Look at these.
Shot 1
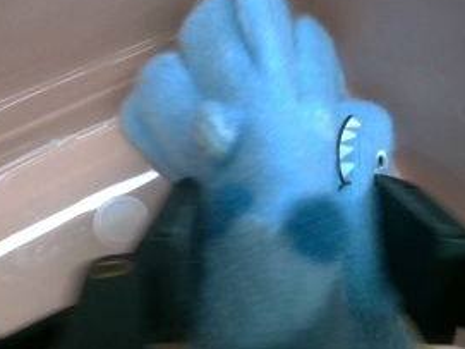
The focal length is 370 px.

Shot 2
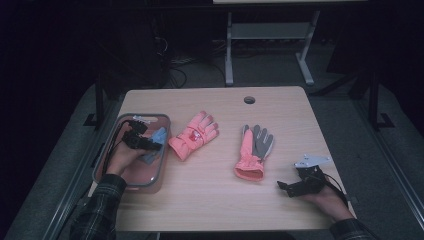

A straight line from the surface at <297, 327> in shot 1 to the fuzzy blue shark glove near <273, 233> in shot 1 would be 2.3 cm long.
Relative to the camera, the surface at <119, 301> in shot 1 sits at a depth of 6.5 cm.
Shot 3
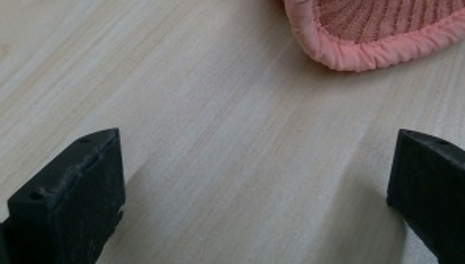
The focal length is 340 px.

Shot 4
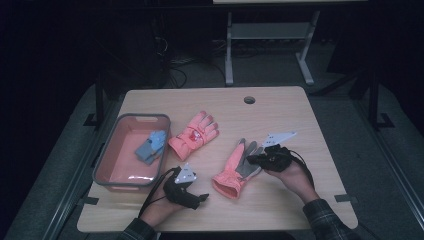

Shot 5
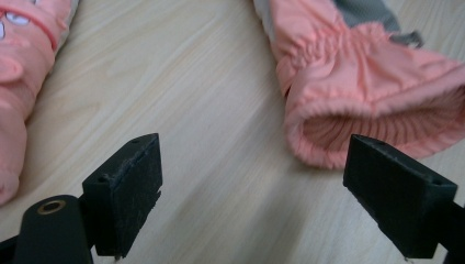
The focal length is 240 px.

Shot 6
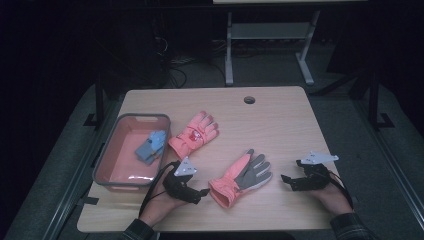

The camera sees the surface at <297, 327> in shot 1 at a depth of 8.6 cm.
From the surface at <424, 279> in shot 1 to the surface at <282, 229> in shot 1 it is 3.5 cm.
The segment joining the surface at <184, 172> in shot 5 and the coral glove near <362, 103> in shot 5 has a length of 9.3 cm.
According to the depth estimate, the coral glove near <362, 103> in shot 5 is 9.6 cm from the camera.
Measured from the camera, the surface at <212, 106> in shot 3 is 11.8 cm away.
